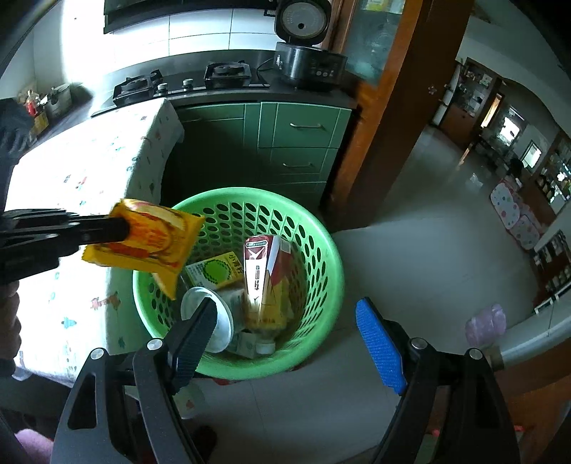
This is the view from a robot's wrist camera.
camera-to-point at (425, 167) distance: 2114 mm
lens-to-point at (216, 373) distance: 185 mm
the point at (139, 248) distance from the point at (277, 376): 877 mm
